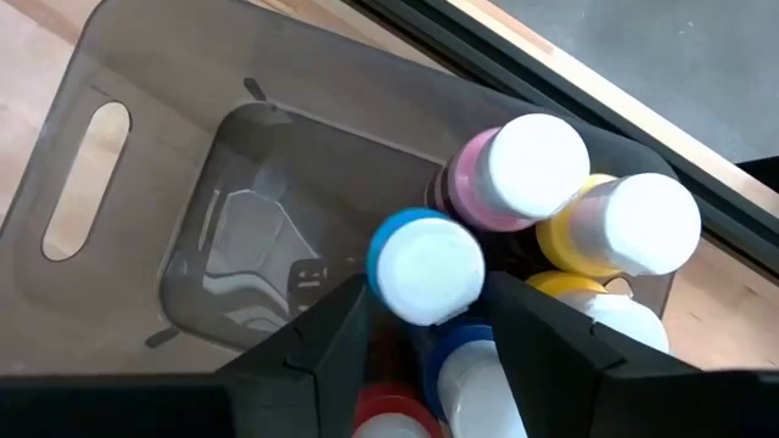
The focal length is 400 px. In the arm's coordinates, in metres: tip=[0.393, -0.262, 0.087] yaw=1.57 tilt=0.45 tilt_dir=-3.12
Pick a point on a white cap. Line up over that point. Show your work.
White cap: pixel (426, 268)
Going straight down, the gripper lands at: (436, 286)
Gap right in the picture ≈ -0.004 m
Gap up in the picture ≈ 0.006 m
Picture right, in the arm's axes = (cos(yaw), sin(yaw)) = (cos(1.57), sin(1.57)) = (0.001, 1.000)
Picture up, in the arm's axes = (-sin(yaw), cos(yaw)) = (-1.000, 0.001)
Move = gap right × picture right + gap up × picture up = -0.004 × (0.001, 1.000) + 0.006 × (-1.000, 0.001) = (-0.006, -0.004) m
New position = tip + move = (0.393, -0.262) + (-0.006, -0.004) = (0.387, -0.266) m
Distance to move = √((-0.006)² + (-0.004)²) = 0.007 m
Already lined up (within 0.02 m)? 0.007 < 0.02, so yes
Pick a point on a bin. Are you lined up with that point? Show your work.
Bin: pixel (135, 159)
Going straight down, the gripper lands at: (436, 286)
Gap right in the picture ≈ -0.145 m
Gap up in the picture ≈ 0.057 m
Picture right, in the arm's axes = (cos(yaw), sin(yaw)) = (cos(1.57), sin(1.57)) = (0.001, 1.000)
Picture up, in the arm's axes = (-sin(yaw), cos(yaw)) = (-1.000, 0.001)
Move = gap right × picture right + gap up × picture up = -0.145 × (0.001, 1.000) + 0.057 × (-1.000, 0.001) = (-0.057, -0.145) m
New position = tip + move = (0.393, -0.262) + (-0.057, -0.145) = (0.336, -0.407) m
Distance to move = √((-0.057)² + (-0.145)²) = 0.156 m
Lined up (within 0.02 m)? 0.156 ≥ 0.02, so no
